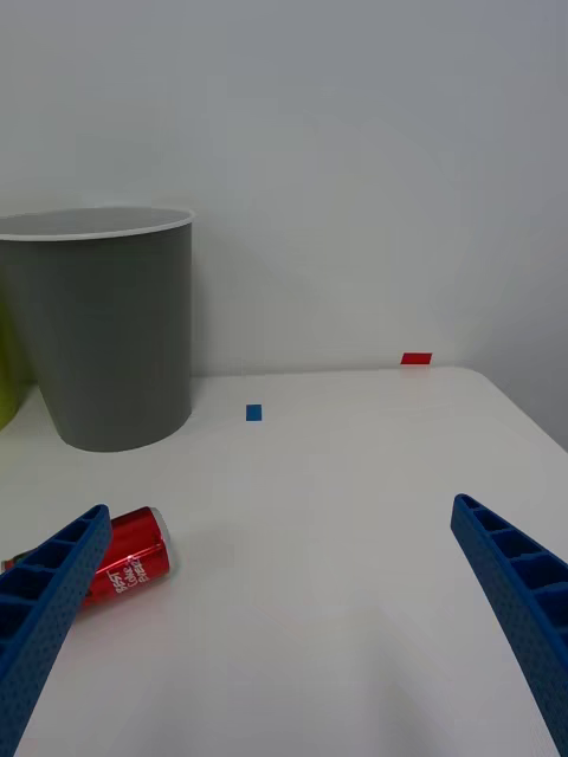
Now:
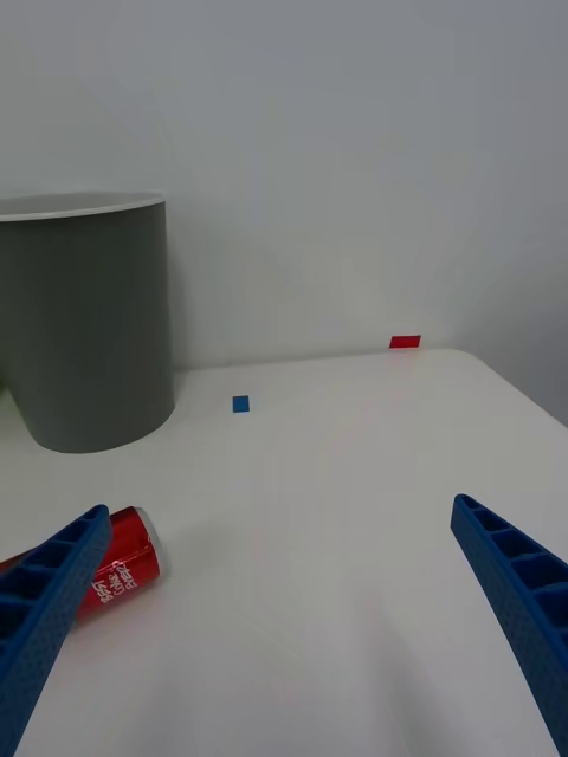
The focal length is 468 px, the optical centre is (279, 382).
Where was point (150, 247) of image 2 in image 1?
[175, 265]
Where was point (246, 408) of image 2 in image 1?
[259, 417]
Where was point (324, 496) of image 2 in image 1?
[327, 505]
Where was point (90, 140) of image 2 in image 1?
[124, 159]
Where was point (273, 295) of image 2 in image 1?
[290, 308]
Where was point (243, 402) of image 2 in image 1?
[256, 411]
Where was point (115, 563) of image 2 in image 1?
[130, 558]
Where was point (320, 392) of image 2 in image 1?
[330, 404]
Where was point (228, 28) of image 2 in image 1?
[258, 60]
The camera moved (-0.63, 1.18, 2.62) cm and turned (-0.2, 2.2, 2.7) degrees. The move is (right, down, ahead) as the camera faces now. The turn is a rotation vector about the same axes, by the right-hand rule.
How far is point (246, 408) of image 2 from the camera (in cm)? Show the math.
In image 1: (259, 417)
Lens distortion: small
With the camera's turn undone = (259, 417) rotated by (0.2, -2.2, -2.7) degrees = (243, 417)
Shift in y = 417 - 408 = 9 px, too small to triangulate
Estimated depth: about 53.3 cm
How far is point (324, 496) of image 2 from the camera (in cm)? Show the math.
In image 1: (327, 505)
Lens distortion: small
With the camera's turn undone = (327, 505) rotated by (0.2, -2.2, -2.7) degrees = (315, 501)
Shift in x = 315 - 324 = -9 px, too small to triangulate
Estimated depth: about 39.8 cm
